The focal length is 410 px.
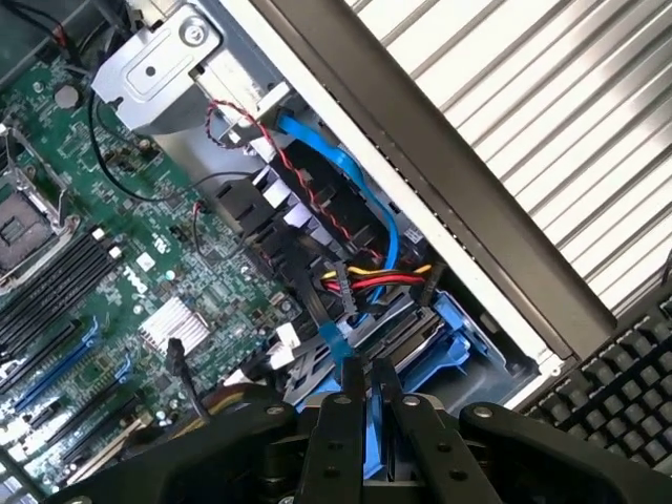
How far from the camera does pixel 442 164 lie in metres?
0.199

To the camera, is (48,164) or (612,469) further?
(48,164)

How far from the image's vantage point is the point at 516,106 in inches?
14.67

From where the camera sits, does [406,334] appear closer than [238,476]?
No

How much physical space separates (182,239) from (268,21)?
0.205 m

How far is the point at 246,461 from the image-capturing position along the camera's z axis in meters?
0.093

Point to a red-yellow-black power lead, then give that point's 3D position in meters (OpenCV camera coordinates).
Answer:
[368, 275], at (0.014, 0.008, 0.182)

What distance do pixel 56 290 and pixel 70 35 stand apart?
8.51 inches

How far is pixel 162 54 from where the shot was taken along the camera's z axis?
0.874ft

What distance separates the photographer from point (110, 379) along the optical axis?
362 mm

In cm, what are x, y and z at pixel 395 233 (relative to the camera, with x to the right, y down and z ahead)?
(3.5, -1.4, 24.6)

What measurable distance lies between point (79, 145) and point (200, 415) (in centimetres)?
25.2

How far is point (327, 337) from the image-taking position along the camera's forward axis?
18.5cm

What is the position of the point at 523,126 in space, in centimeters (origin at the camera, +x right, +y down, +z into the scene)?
(17.1, -11.8, 37.3)

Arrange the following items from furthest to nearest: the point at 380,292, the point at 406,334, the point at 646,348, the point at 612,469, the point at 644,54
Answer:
the point at 644,54, the point at 646,348, the point at 380,292, the point at 406,334, the point at 612,469

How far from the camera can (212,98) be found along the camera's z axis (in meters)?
0.270

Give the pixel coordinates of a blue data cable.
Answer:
(348, 169)

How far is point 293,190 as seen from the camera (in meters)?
0.268

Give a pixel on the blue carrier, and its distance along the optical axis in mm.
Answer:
(453,341), 245 mm

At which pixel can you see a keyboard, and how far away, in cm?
[621, 389], 34.3 cm

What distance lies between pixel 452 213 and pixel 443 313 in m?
0.052
